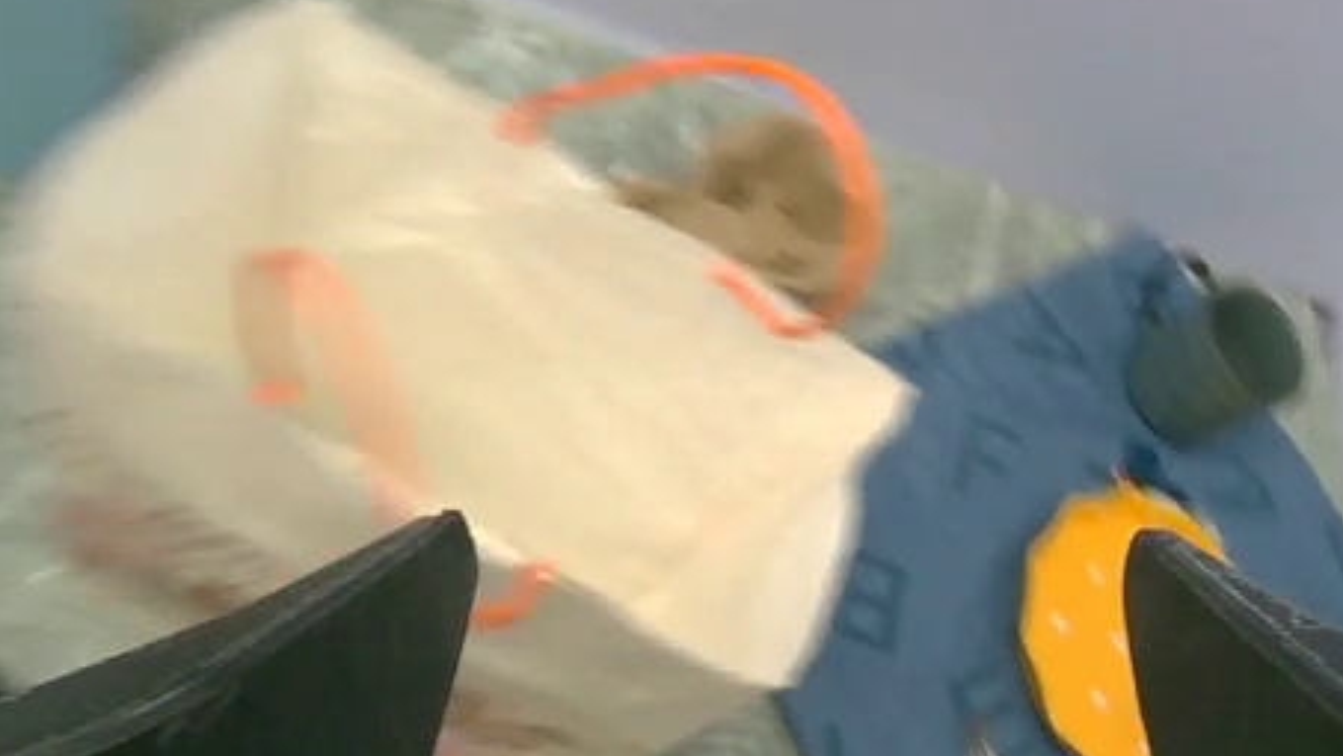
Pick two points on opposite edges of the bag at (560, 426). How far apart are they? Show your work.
True size ≈ 21.6 cm
Edges: (28, 355), (860, 466)
Apparent size = √((860 - 28)² + (466 - 355)²) = 839 px
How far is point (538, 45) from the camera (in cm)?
68.5
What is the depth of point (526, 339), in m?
0.42
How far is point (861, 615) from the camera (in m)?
0.64
